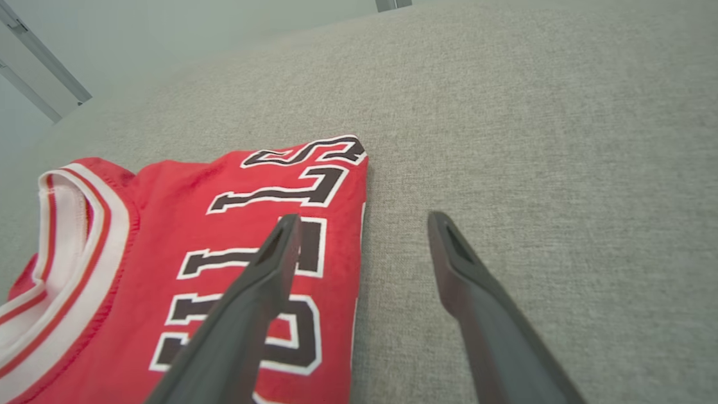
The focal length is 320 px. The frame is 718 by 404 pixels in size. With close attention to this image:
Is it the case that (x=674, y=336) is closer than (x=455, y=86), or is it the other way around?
(x=674, y=336)

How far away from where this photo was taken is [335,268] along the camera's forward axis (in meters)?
0.123

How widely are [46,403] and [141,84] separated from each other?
0.446 metres

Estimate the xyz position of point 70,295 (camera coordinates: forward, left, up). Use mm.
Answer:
(136, 130, -42)

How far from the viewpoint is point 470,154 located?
16.8 centimetres

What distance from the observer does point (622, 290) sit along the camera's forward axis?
11.4cm

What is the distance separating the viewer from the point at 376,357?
0.125m

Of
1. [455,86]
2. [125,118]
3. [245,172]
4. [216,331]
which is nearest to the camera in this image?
[216,331]

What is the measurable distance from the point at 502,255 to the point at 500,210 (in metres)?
0.022

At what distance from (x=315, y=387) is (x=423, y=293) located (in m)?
0.057

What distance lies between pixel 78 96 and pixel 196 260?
1.244 meters

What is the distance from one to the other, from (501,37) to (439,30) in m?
0.058

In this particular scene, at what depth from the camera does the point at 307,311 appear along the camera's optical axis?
11.0 cm

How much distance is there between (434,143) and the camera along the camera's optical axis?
179 millimetres

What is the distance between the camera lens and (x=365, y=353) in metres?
0.127

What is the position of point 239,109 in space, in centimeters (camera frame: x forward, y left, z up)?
(27.5, 10.5, 8.2)

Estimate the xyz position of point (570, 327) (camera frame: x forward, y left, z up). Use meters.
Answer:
(0.113, -0.075, -0.045)

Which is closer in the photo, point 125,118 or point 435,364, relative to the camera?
point 435,364

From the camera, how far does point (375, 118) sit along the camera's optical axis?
0.681ft

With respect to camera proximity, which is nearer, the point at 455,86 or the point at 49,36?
the point at 455,86

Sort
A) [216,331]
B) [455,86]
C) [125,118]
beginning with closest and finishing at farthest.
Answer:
[216,331] < [455,86] < [125,118]

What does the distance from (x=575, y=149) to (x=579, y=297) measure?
7.4 centimetres

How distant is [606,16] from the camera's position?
0.703 feet
